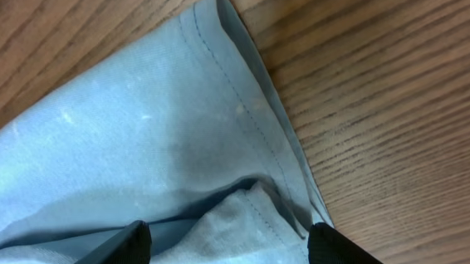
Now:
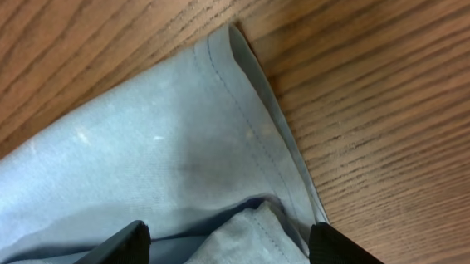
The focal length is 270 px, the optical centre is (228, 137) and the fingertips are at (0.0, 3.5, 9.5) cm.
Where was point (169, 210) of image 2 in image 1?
[160, 192]
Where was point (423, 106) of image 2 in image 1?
[422, 80]
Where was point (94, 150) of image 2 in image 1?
[80, 131]
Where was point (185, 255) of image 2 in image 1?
[176, 237]
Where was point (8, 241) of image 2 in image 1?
out of view
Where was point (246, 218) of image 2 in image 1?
[238, 199]
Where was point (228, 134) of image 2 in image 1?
[218, 111]
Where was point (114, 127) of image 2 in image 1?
[99, 106]
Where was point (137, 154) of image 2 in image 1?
[125, 134]
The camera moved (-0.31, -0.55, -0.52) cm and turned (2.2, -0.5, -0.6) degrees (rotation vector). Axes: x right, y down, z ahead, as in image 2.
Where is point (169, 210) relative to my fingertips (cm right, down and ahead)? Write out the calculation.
Match in image 1: (160, 192)
Lens distortion: small
Without the rotation = (160, 192) rotated by (-2.2, 0.5, 0.6) degrees = (161, 202)
Shift in x = 161 − 169 = -8 px, too small to triangulate
Depth by eye ≈ 15.0 cm
Right of the camera = (x − centre x) × depth ÷ focal length = (169 − 228) × 15.0 ÷ 270 = -3.3 cm
Down from the camera = (y − centre y) × depth ÷ focal length = (210 − 137) × 15.0 ÷ 270 = 4.1 cm
Offset = (right, down, depth) − fingertips = (-3.3, 4.1, 15.0) − (0.0, 3.5, 9.5) = (-3.3, 0.6, 5.5) cm
Is that point where the fingertips would close? no
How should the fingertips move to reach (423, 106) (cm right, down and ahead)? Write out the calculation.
Match in image 1: (422, 80)
Lens distortion: small
Without the rotation = (422, 80) rotated by (-2.2, 0.5, 0.6) degrees = (425, 92)
Shift in y = 92 − 106 = -14 px
Pixels from centre = 92 − 137 = -45 px
Depth = (focal length × move down − pixels from centre × move ahead) ÷ shift = (270 × (-0.55) − (-45) × (-0.52)) ÷ (-14) = (-148.5 − 23.4) ÷ (-14) = -171.9 ÷ (-14) = 12.3 cm
Right of the camera = (x − centre x) × depth ÷ focal length = (423 − 228) × 12.3 ÷ 270 = 8.9 cm
Down from the camera = (y − centre y) × depth ÷ focal length = (106 − 137) × 12.3 ÷ 270 = -1.4 cm
Offset = (right, down, depth) − fingertips = (8.9, -1.4, 12.3) − (0.0, 3.5, 9.5) = (8.9, -4.9, 2.8) cm
Is that point where the fingertips would close? no
